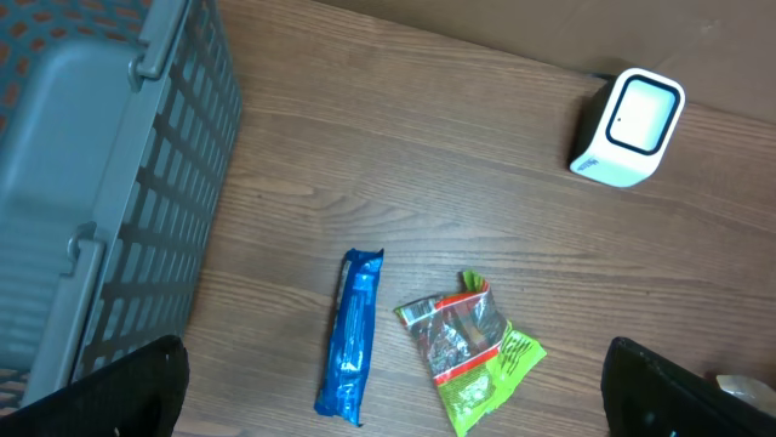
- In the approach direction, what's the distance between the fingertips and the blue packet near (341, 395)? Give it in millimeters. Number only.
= 220
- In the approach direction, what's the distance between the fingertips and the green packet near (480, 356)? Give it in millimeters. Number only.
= 253
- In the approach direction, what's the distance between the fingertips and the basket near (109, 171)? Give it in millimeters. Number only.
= 125
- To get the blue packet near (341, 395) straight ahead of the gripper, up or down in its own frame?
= down
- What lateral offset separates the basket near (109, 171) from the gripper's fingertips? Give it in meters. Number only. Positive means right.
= -0.147
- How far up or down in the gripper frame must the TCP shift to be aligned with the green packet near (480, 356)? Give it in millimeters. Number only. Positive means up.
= -255
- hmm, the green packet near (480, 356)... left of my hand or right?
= right
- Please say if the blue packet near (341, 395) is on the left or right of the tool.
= left
